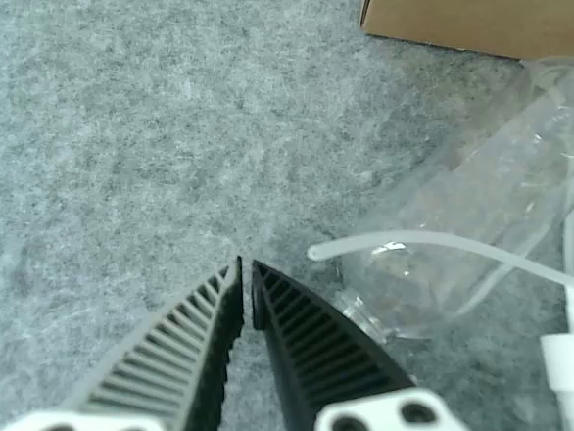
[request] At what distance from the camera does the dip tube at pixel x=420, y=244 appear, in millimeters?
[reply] That's 154 millimeters.
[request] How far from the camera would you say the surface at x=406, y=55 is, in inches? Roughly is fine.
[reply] That's 7 inches.
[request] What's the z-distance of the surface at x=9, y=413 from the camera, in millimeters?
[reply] I'd estimate 154 millimeters.
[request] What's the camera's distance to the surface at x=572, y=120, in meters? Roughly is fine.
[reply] 0.16 meters, roughly.
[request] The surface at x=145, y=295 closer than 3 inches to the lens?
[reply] no
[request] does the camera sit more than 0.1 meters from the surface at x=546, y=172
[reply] yes
